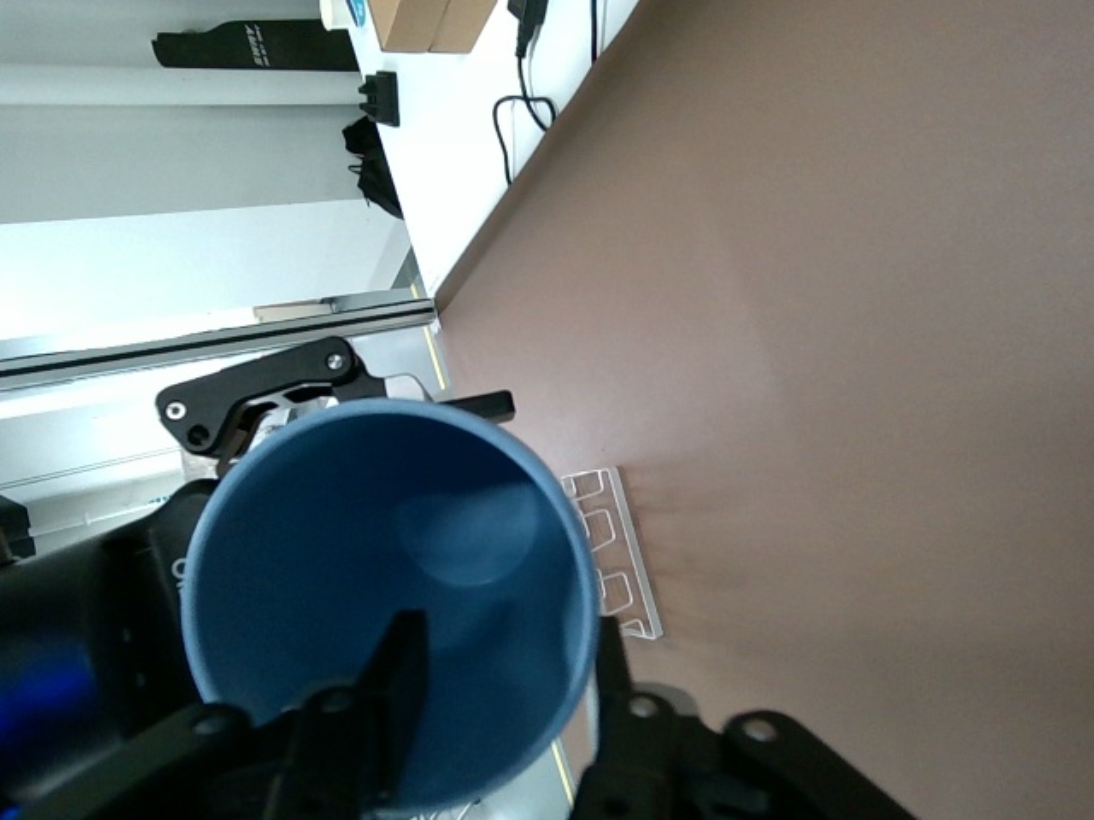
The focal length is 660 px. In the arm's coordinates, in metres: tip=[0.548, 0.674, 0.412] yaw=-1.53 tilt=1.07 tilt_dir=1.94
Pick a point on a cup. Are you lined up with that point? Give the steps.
Cup: pixel (395, 583)
Where the gripper would land, going straight down: (535, 641)
Error right in the image ≈ -0.046 m
Error up in the image ≈ -0.004 m
Image right, in the arm's axes = (cos(yaw), sin(yaw)) = (cos(-1.53), sin(-1.53)) = (0.041, -0.999)
Image up, in the arm's axes = (-sin(yaw), cos(yaw)) = (0.999, 0.041)
Move = error right × image right + error up × image up = -0.046 × (0.041, -0.999) + (-0.004) × (0.999, 0.041) = (-0.006, 0.046) m
Goal = tip + move = (0.548, 0.674) + (-0.006, 0.046) = (0.542, 0.720) m
Length of the move = √((-0.006)² + 0.046²) = 0.046 m
Lined up (within 0.02 m)? 0.046 ≥ 0.02, so no
